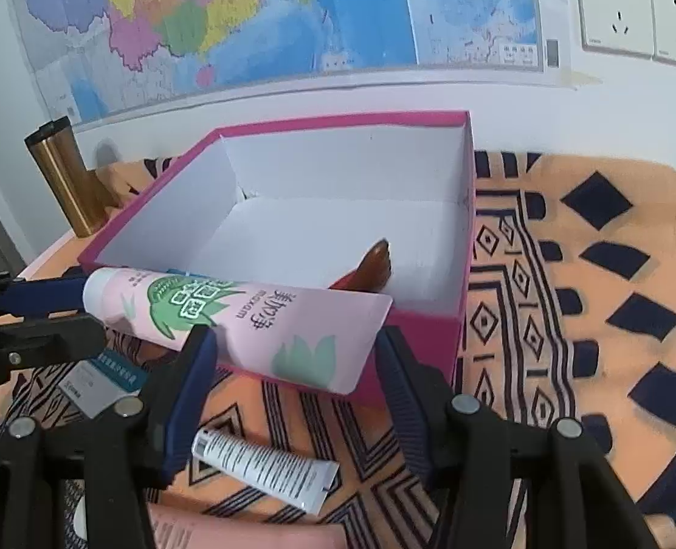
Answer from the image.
farther target (the spot at [317, 133], the spot at [419, 42]) = spot at [317, 133]
distance the spot at [240, 397] to the spot at [472, 62] (mm) = 366
the spot at [317, 133] to the spot at [134, 305] dist (mm) = 289
the spot at [420, 127] camera range (mm) = 332
the spot at [472, 62] depth value (mm) = 308
the spot at [240, 397] depth (from camera) (mm) = 263
the spot at [134, 305] depth from viewpoint (mm) = 141
